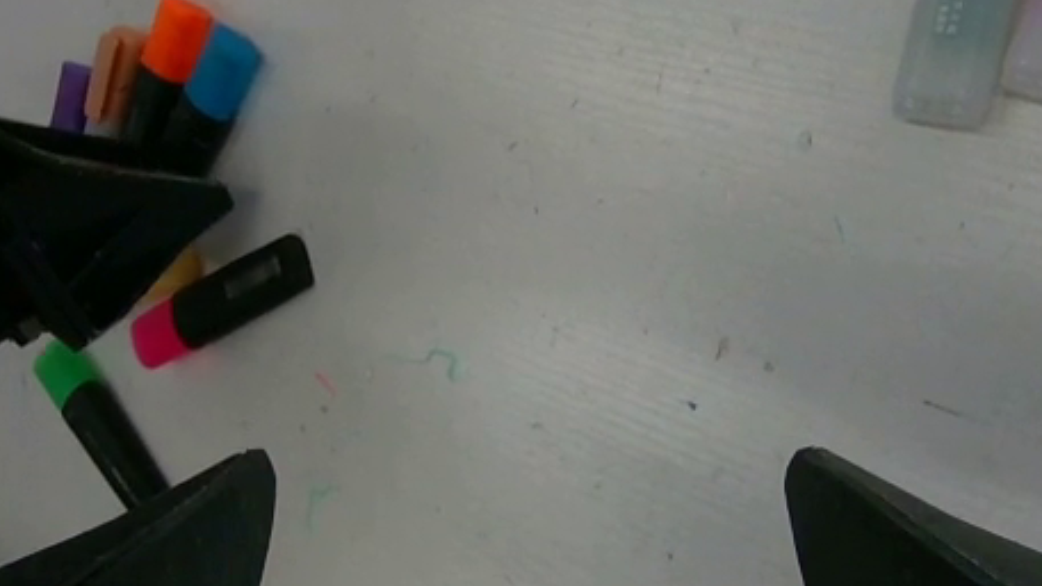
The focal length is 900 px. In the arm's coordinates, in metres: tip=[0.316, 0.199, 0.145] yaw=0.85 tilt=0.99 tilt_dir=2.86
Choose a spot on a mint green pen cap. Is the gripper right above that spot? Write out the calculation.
Mint green pen cap: pixel (60, 379)
Spot straight below the gripper: (785, 369)
Offset right in the image ≈ -0.357 m
Offset up in the image ≈ -0.019 m
Image right, in the arm's axes = (cos(yaw), sin(yaw)) = (cos(0.85), sin(0.85)) = (0.660, 0.751)
Image up, in the arm's axes = (-sin(yaw), cos(yaw)) = (-0.751, 0.660)
Move = offset right * image right + offset up * image up = -0.357 * (0.660, 0.751) + (-0.019) * (-0.751, 0.660) = (-0.221, -0.281) m
Target = tip + move = (0.316, 0.199) + (-0.221, -0.281) = (0.095, -0.082) m
Length of the move = sqrt((-0.221)^2 + (-0.281)^2) = 0.357 m
Lined up (within 0.02 m)? 0.357 >= 0.02, so no
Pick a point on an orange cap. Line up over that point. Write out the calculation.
Orange cap: pixel (183, 26)
Spot straight below the gripper: (785, 369)
Offset right in the image ≈ -0.260 m
Offset up in the image ≈ 0.139 m
Image right, in the arm's axes = (cos(yaw), sin(yaw)) = (cos(0.85), sin(0.85)) = (0.660, 0.751)
Image up, in the arm's axes = (-sin(yaw), cos(yaw)) = (-0.751, 0.660)
Move = offset right * image right + offset up * image up = -0.260 * (0.660, 0.751) + 0.139 * (-0.751, 0.660) = (-0.276, -0.104) m
Target = tip + move = (0.316, 0.199) + (-0.276, -0.104) = (0.040, 0.095) m
Length of the move = sqrt((-0.276)^2 + (-0.104)^2) = 0.295 m
Lined up before moving (within 0.02 m)? 0.295 >= 0.02, so no
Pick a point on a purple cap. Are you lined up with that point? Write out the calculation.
Purple cap: pixel (71, 94)
Spot straight below the gripper: (785, 369)
Offset right in the image ≈ -0.342 m
Offset up in the image ≈ 0.119 m
Image right, in the arm's axes = (cos(yaw), sin(yaw)) = (cos(0.85), sin(0.85)) = (0.660, 0.751)
Image up, in the arm's axes = (-sin(yaw), cos(yaw)) = (-0.751, 0.660)
Move = offset right * image right + offset up * image up = -0.342 * (0.660, 0.751) + 0.119 * (-0.751, 0.660) = (-0.315, -0.178) m
Target = tip + move = (0.316, 0.199) + (-0.315, -0.178) = (0.001, 0.021) m
Length of the move = sqrt((-0.315)^2 + (-0.178)^2) = 0.362 m
Lined up (within 0.02 m)? 0.362 >= 0.02, so no
